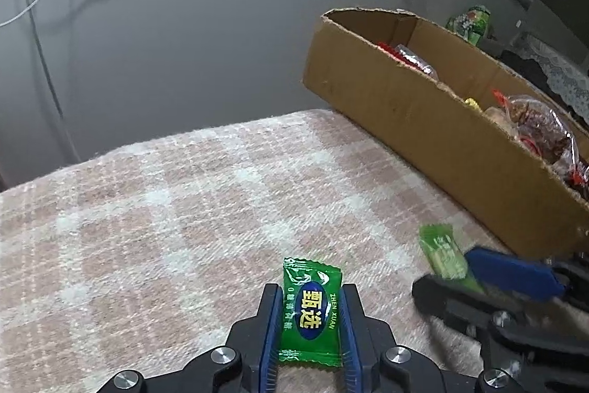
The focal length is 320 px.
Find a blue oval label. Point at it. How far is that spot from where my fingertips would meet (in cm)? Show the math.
Where the fingertips would meet: pixel (310, 295), depth ≈ 13.1 cm
Blue oval label: pixel (312, 306), depth ≈ 11.6 cm
Ahead = object depth - fingertip depth = 11.6 - 13.1 = -1.5 cm
Right of the fingertips ≈ 0.1 cm
Down from the fingertips ≈ 0.0 cm
Distance = sqrt(ahead^2 + right^2 + down^2) = sqrt((-1.5)^2 + 0.1^2 + 0.0^2) = 1.5 cm
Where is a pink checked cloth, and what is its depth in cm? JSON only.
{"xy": [128, 258], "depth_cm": 11.8}
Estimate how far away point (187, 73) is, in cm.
51.6
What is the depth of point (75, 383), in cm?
8.1
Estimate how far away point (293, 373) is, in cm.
10.8
